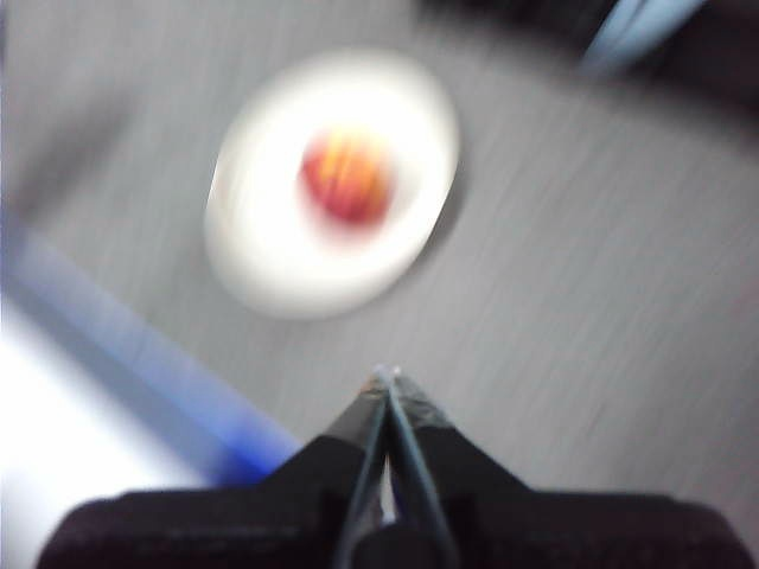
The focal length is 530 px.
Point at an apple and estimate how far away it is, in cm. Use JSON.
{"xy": [346, 179], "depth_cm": 40.4}
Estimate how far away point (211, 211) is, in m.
0.485
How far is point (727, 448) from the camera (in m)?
0.340
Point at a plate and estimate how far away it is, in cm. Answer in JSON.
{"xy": [284, 254], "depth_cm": 45.2}
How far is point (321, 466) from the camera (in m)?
0.086
